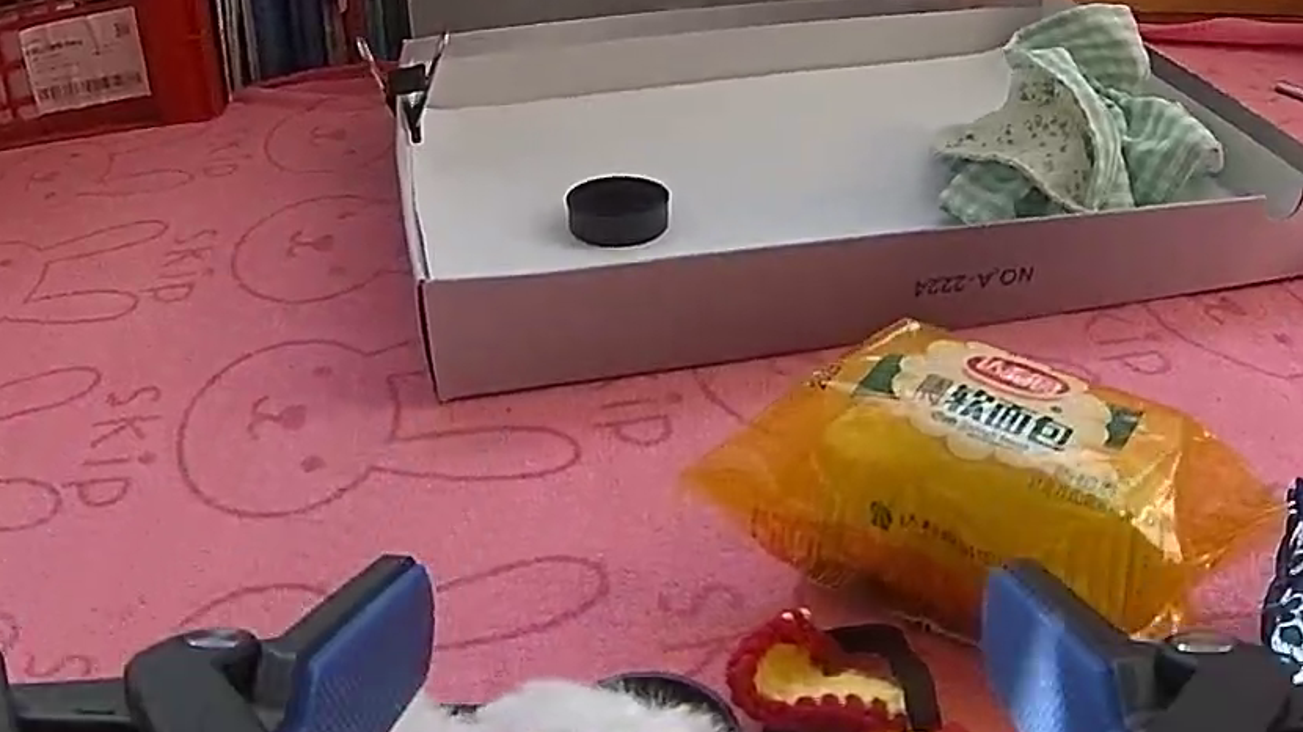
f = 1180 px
(1) Should the yellow snack pack at (927,464) go down or up in the frame in order to reach the small black round lid at (603,209)?
Solution: Up
(2) If the robot picked up the yellow snack pack at (927,464) and set it down at the small black round lid at (603,209), would the object move farther from the camera or closer to the camera?
Solution: Farther
(3) For the small black round lid at (603,209), the stationary target, which direction must the yellow snack pack at (927,464) be moved horizontally in the image?
Solution: Left
